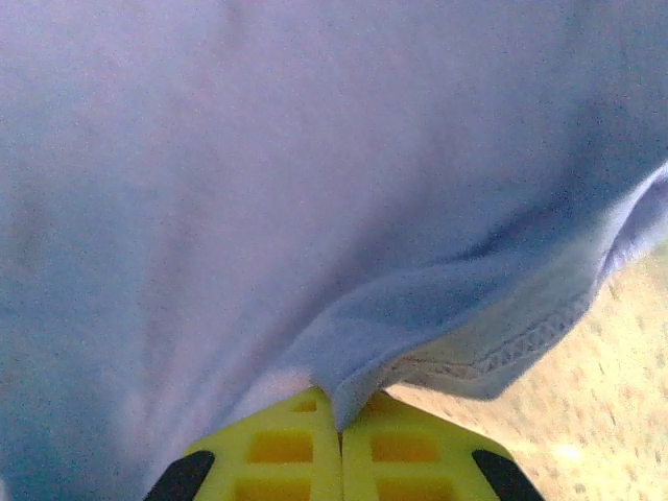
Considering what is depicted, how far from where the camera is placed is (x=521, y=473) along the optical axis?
58mm

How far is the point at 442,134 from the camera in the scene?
0.460 ft

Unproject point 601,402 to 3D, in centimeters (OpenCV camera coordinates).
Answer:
(8.9, 5.0, 13.5)

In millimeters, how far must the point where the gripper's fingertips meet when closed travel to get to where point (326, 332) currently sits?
56

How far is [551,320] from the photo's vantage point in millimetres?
127

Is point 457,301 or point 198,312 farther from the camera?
point 198,312

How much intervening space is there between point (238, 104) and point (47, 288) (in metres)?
0.131

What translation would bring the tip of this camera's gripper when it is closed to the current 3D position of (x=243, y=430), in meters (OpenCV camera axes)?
(-0.017, -0.004, -0.023)

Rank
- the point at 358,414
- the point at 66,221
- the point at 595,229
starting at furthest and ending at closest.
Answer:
1. the point at 66,221
2. the point at 595,229
3. the point at 358,414

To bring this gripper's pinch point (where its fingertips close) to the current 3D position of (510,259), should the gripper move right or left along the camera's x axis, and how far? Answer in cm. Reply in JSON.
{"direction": "right", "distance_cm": 5.4}

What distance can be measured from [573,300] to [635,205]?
3.4cm

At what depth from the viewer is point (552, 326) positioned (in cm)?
12.7

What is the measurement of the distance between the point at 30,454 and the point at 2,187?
0.130 m

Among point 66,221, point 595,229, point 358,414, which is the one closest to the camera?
point 358,414

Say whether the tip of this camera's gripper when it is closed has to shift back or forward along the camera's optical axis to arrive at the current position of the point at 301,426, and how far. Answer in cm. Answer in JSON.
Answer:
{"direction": "back", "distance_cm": 2.1}

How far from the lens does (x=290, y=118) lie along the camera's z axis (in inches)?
6.19

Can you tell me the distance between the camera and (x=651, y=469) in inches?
5.24

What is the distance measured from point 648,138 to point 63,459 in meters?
0.269

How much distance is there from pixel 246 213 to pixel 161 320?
0.205 feet

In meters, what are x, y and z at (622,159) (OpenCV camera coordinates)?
(0.087, -0.029, 0.123)

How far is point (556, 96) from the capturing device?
12.9 centimetres

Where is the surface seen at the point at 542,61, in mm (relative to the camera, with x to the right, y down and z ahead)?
(66, -62, 129)

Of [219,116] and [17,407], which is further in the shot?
[17,407]

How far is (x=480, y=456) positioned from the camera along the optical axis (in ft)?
0.201

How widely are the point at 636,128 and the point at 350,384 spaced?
0.380 feet

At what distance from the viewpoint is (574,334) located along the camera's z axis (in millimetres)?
136

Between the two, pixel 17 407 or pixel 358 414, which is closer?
pixel 358 414
